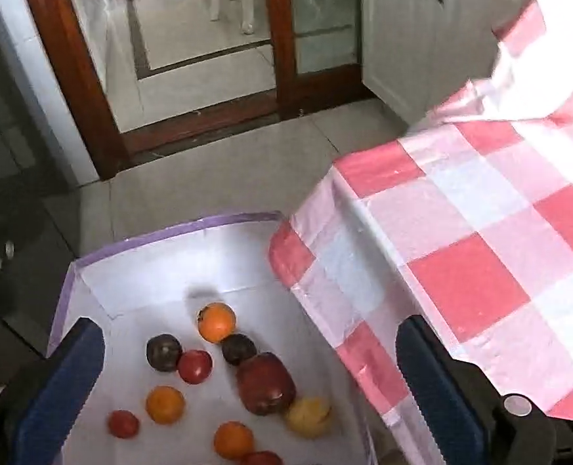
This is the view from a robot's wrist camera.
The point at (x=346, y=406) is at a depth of 13 inches.
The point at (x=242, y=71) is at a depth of 72 inches.
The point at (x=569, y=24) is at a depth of 10 inches.
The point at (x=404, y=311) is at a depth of 9 inches.
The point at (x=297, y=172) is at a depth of 52 inches.
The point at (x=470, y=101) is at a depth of 12 inches.
